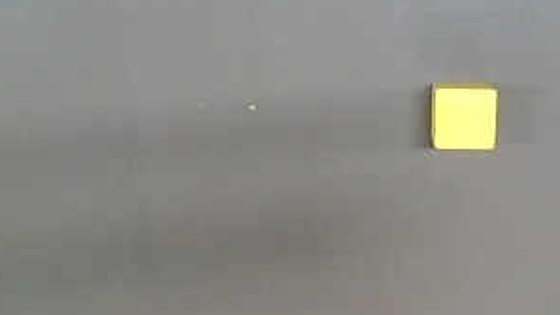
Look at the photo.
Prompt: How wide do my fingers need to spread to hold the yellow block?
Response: 52 millimeters

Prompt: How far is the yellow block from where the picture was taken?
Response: 599 millimeters

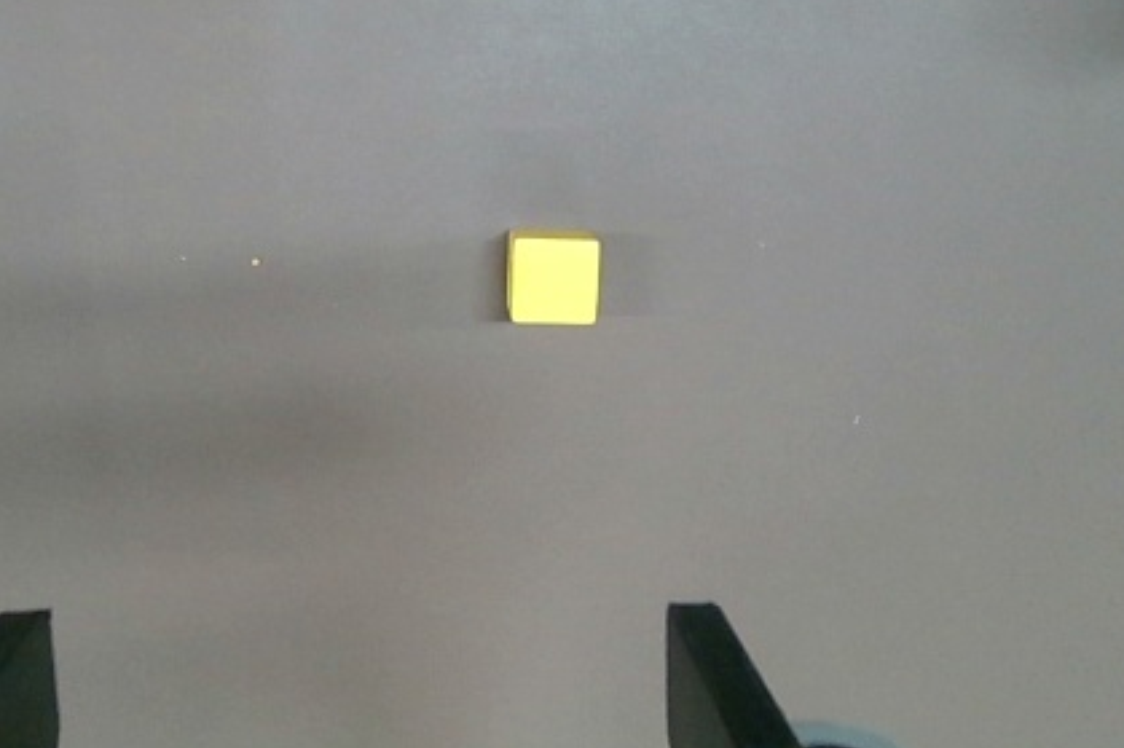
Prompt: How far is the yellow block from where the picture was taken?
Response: 607 millimeters

